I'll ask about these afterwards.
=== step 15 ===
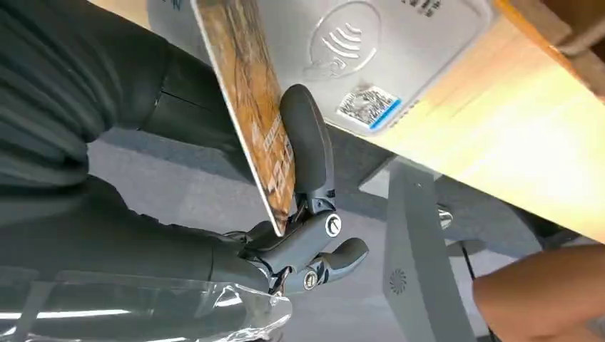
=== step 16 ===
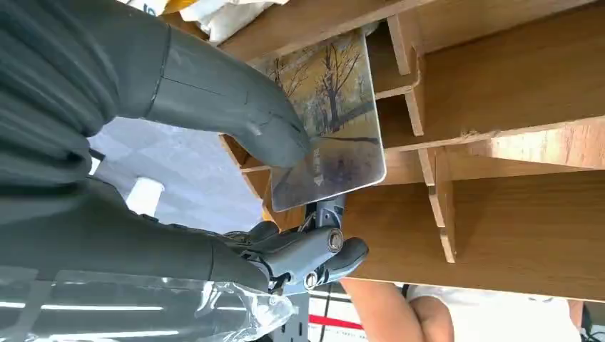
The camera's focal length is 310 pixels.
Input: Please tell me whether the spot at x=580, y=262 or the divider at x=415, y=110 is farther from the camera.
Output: The spot at x=580, y=262
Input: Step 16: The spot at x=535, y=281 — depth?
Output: Approx. 0.16 m
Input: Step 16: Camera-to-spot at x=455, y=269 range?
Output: Approx. 0.19 m
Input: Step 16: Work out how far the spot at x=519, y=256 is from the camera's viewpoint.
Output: Approx. 0.17 m
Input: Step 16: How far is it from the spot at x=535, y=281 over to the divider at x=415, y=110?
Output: Approx. 0.12 m
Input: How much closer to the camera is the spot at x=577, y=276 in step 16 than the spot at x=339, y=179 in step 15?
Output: 1.38 m
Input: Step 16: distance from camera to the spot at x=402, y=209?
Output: Approx. 0.23 m
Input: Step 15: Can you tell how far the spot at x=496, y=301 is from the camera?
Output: Approx. 0.43 m
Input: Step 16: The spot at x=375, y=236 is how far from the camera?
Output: Approx. 0.23 m
